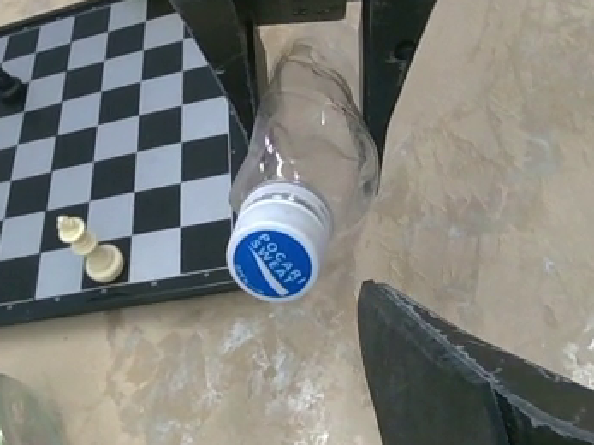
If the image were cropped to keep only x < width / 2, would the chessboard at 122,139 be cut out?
no
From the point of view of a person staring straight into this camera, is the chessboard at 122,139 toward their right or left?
right
